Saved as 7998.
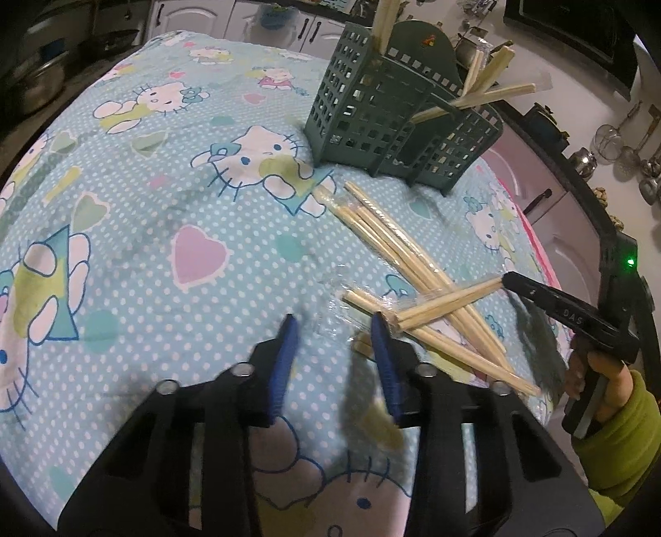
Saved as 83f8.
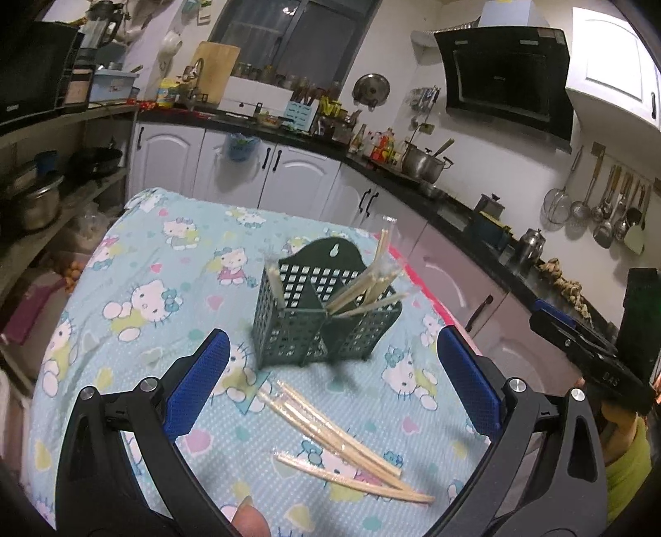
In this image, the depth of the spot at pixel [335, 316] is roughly 29.5 centimeters.
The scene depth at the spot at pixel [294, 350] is 30.9 centimeters.
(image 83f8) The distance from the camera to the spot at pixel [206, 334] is 30.8 centimeters.
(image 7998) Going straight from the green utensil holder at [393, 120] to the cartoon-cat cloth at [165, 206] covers 18.1 centimeters.
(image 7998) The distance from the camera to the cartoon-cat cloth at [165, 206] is 12.4 centimeters.
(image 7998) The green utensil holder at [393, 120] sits 18.2 centimeters from the camera.
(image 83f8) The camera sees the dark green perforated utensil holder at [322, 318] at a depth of 28.5 centimeters.
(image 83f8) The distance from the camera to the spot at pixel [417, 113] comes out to 165.5 centimeters.
